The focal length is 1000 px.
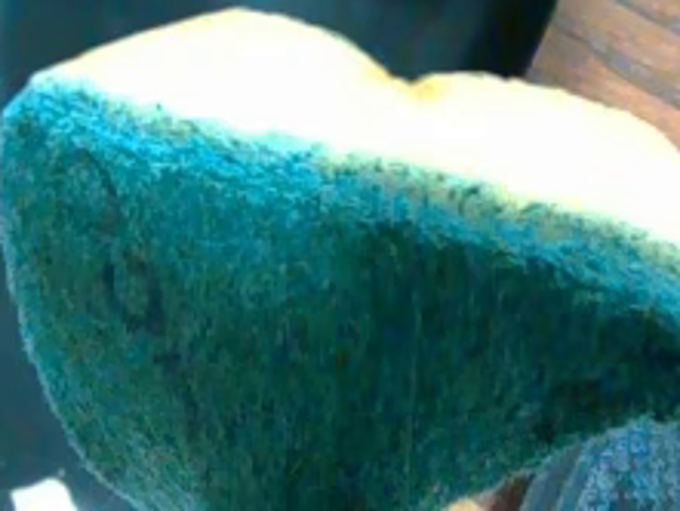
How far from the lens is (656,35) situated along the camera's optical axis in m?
0.27

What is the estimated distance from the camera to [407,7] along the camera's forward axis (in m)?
0.27

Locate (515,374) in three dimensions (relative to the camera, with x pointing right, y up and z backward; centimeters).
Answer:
(1.4, -0.9, -7.9)

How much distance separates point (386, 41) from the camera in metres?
0.27

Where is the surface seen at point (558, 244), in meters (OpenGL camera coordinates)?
(0.016, 0.001, -0.077)

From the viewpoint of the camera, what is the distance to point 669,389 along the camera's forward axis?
8.0 centimetres

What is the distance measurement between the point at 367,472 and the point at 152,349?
0.02 metres

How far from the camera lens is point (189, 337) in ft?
0.27

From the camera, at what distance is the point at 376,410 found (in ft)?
0.26

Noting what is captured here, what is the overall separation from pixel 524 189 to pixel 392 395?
0.02 meters

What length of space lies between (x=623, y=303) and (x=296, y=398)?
1.03 inches

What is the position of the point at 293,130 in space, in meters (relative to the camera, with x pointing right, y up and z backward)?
(-0.004, 0.010, -0.079)

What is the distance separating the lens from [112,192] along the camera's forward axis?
0.08 metres

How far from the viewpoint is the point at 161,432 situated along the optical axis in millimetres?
86

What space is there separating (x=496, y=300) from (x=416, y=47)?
0.20 m

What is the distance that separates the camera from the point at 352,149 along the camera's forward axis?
0.08 m

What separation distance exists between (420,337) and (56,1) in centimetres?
21.5
